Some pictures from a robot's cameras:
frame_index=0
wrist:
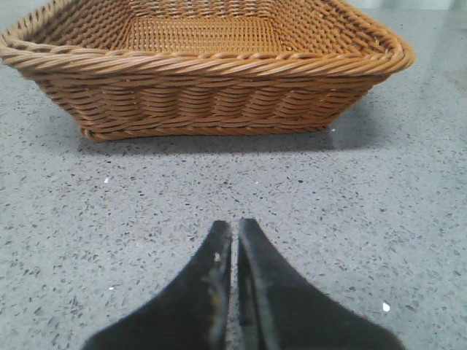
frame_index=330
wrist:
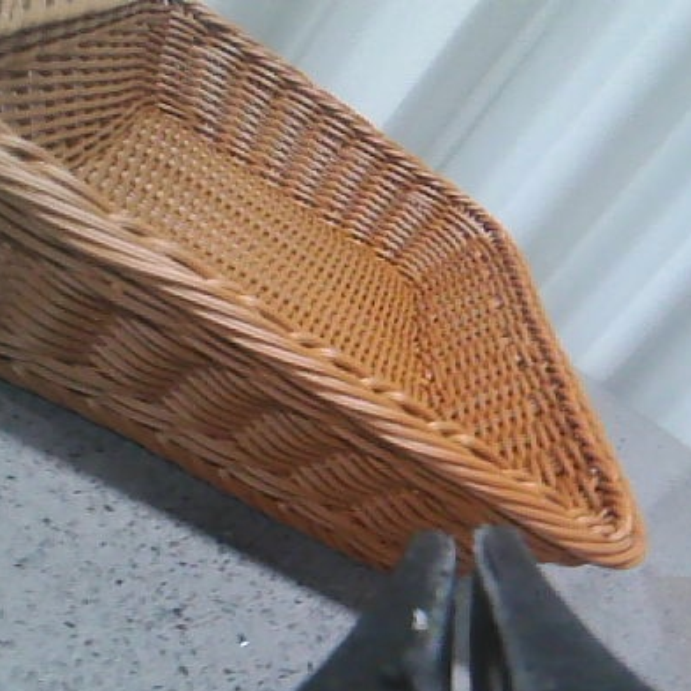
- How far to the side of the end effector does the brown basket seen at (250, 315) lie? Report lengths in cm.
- 4.5 cm to the left
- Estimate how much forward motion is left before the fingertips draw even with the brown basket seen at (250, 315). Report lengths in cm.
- 8.8 cm
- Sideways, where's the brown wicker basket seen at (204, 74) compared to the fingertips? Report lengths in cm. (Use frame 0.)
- 1.3 cm to the left
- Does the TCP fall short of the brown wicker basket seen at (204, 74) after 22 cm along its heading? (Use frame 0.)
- No
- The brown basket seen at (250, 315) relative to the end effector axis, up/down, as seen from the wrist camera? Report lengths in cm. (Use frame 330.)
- 2.0 cm up
